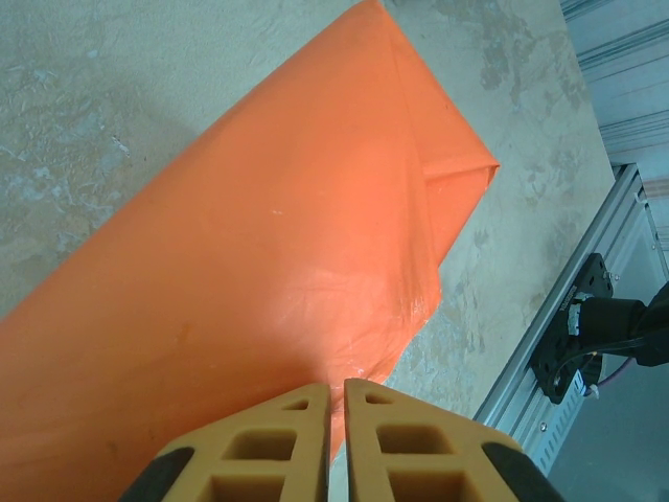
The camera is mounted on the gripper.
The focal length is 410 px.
Can you tell me which is farther away, the surface at column 96, row 126 or the surface at column 520, row 221? Answer: surface at column 520, row 221
nearer the camera? the surface at column 174, row 287 or the surface at column 450, row 219 Answer: surface at column 174, row 287
Order the surface at column 511, row 426 and the surface at column 108, row 213 by distance to the camera: which is closest? Answer: surface at column 108, row 213
Compute the depth of the surface at column 607, row 479 in camera coordinates. Answer in inches. Number only. Answer: 20.6
